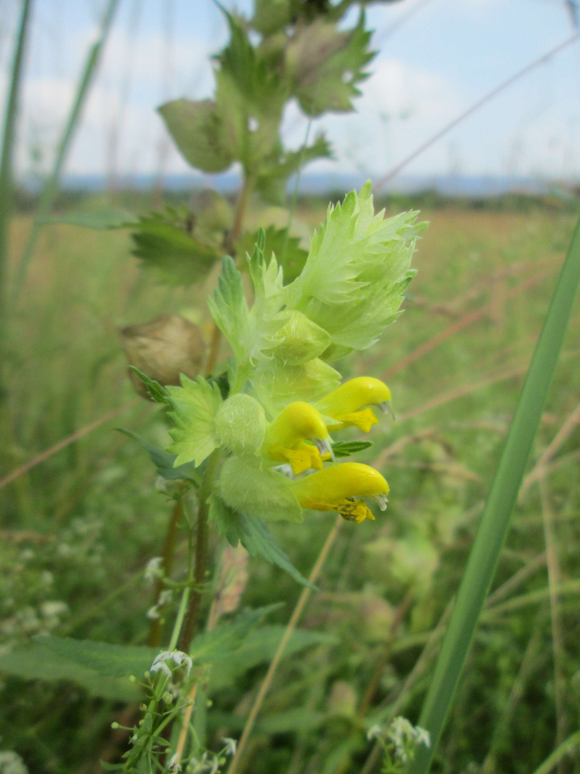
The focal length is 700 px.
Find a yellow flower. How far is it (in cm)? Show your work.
Location: (342, 490)
Edge pixels: (293, 490), (388, 490)
Size in pixels = 388 - 293 = 95 px
True size ~ 1.2 cm
Depth = focal length * true size / size in pixels = 700 * 1.2 / 95 = 8.8 cm
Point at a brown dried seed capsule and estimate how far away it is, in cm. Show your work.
Location: (163, 350)
Edge pixels: (125, 354), (205, 345)
Size in pixels = sqrt((205 - 125)**2 + (354 - 345)**2) = 81 px
True size ~ 1.2 cm
Depth = focal length * true size / size in pixels = 700 * 1.2 / 81 = 10.4 cm
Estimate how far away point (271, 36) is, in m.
0.121
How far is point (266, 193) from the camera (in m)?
0.128
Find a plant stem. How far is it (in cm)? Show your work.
Location: (200, 551)
Edge pixels: (186, 652), (216, 449)
Size in pixels = sqrt((216 - 186)**2 + (652 - 449)**2) = 205 px
True size ~ 2.7 cm
Depth = focal length * true size / size in pixels = 700 * 2.7 / 205 = 9.2 cm
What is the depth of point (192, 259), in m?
0.124
